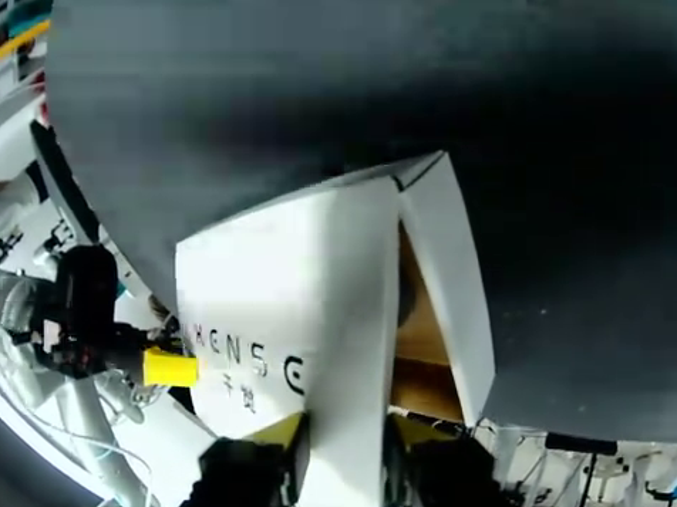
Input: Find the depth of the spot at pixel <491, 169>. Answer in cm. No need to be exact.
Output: It's roughly 10 cm from the lens.
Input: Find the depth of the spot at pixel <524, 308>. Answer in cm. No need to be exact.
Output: It's roughly 12 cm from the lens.
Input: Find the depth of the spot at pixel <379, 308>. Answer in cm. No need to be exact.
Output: It's roughly 9 cm from the lens.
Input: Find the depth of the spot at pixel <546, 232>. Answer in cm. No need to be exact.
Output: It's roughly 10 cm from the lens.
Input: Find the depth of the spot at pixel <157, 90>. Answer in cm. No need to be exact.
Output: It's roughly 17 cm from the lens.
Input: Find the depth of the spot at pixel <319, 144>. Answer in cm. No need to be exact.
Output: It's roughly 13 cm from the lens.
